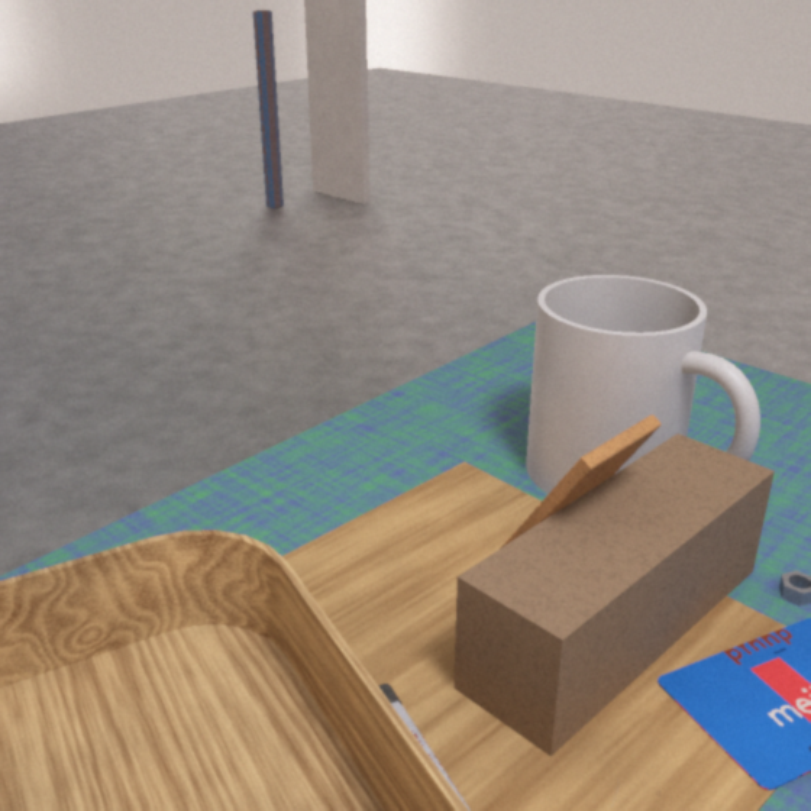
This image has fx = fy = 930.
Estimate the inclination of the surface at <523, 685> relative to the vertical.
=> 0°.
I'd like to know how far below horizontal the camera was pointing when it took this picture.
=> 28°.
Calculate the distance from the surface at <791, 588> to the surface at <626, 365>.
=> 4in.
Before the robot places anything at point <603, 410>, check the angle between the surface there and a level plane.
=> 90°.
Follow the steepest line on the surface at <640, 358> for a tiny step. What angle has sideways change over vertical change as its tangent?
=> 0°.
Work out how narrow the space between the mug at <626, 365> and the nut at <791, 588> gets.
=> 2in.
